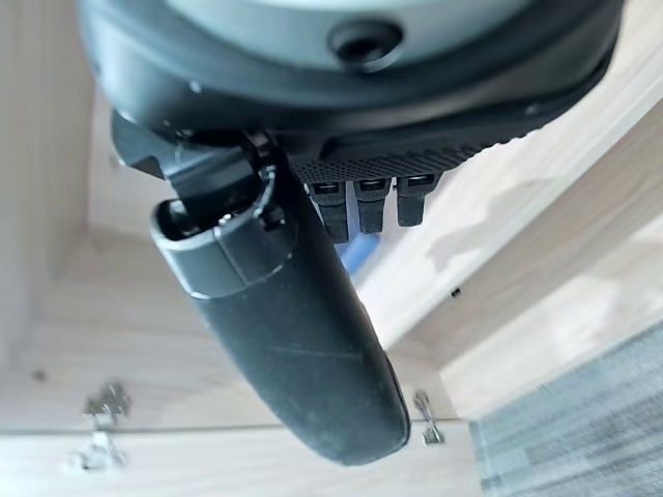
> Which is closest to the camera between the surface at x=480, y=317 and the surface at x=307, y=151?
The surface at x=307, y=151.
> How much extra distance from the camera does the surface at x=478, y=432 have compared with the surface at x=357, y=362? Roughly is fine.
Approx. 55 cm.
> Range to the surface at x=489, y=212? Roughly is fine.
Approx. 27 cm.
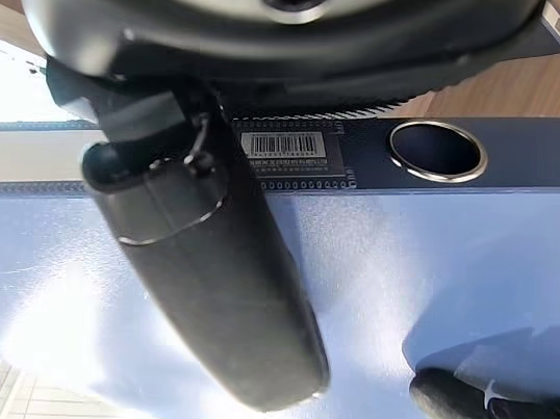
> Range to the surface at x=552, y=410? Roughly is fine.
Approx. 13 cm.
